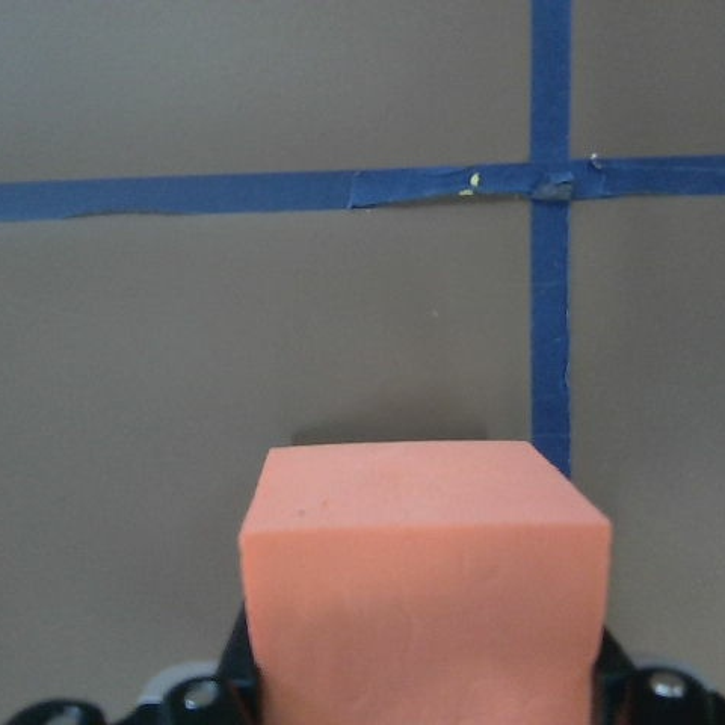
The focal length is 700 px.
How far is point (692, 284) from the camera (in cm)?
17.8
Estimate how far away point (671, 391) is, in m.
0.18
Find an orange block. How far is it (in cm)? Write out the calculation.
Pixel: (425, 580)
Edge pixels: (243, 583), (606, 583)
Span in pixels = 606 - 243 = 363 px
Real span: about 6.6 cm
Distance = focal length * real span / span in pixels = 700 * 6.6 / 363 = 12.7 cm
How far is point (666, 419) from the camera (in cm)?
18.0
